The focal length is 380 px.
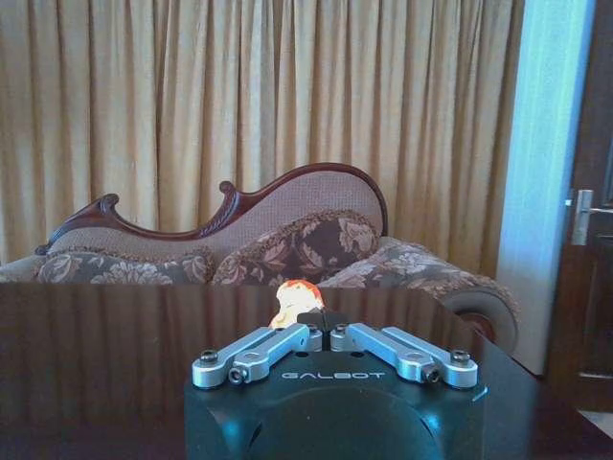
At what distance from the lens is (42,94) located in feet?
7.195

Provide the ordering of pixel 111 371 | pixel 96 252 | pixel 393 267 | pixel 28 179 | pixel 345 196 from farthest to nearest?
1. pixel 28 179
2. pixel 345 196
3. pixel 96 252
4. pixel 393 267
5. pixel 111 371

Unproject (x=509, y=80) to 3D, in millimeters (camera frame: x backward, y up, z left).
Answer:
(-2425, 995, -1349)

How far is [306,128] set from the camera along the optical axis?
7.764ft

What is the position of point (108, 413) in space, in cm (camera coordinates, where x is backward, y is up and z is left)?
(-33.8, -16.5, 17.6)

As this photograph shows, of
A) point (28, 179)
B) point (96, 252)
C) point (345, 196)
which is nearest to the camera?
point (96, 252)

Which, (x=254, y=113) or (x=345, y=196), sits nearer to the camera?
(x=345, y=196)

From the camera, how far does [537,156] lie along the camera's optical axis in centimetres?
185.9

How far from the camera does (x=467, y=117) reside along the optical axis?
8.142ft

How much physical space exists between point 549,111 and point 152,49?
2.169 m

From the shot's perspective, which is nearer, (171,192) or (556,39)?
(556,39)

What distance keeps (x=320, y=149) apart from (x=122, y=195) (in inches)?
50.65

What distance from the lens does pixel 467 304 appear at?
3.557ft

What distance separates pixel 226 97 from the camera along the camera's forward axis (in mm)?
2285

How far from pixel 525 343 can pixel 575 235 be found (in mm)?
621

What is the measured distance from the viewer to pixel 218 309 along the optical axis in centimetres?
58.9

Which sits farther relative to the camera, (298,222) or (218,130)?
(218,130)

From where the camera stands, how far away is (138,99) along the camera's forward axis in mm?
2249

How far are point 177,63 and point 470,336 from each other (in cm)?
231.8

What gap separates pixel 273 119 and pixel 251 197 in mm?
715

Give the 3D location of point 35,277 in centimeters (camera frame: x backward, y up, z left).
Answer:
(-154.0, -18.7, 110.5)

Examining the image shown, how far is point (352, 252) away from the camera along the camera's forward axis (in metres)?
1.625

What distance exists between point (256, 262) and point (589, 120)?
1.515m
